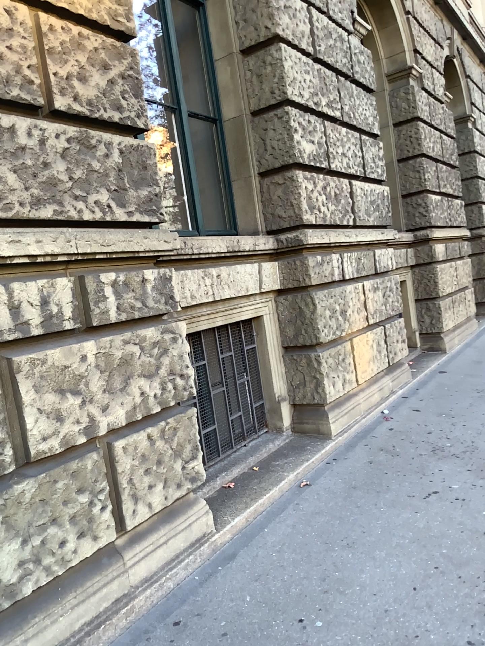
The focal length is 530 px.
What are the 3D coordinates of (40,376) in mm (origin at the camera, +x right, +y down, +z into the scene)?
(-858, 257, 2285)

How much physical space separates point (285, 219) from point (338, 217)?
2.41 ft

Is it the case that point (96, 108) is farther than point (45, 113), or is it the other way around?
point (96, 108)

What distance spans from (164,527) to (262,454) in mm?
1457

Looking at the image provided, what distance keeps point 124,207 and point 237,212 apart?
194 cm

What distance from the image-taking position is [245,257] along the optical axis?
4137 mm

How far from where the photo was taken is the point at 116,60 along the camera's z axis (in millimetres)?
2828

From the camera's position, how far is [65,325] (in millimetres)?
2408

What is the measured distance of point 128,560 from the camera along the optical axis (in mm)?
2623

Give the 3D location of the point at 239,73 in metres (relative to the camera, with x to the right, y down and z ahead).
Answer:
(-0.01, -2.05, 4.52)

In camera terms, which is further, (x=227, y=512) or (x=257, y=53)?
(x=257, y=53)

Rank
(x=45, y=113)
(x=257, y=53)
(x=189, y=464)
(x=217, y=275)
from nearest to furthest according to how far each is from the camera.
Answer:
(x=45, y=113) → (x=189, y=464) → (x=217, y=275) → (x=257, y=53)

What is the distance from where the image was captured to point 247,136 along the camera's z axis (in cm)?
454

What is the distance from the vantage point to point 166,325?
296 centimetres

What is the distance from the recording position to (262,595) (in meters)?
2.59

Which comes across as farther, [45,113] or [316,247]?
[316,247]

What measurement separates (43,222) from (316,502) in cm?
242

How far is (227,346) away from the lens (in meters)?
4.22

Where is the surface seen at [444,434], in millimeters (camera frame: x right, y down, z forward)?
(1658, 964, 4363)

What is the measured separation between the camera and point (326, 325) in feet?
15.4

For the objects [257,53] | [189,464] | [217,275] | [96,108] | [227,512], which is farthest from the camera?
[257,53]

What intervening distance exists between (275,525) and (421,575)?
3.11 feet

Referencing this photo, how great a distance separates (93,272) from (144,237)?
40 centimetres
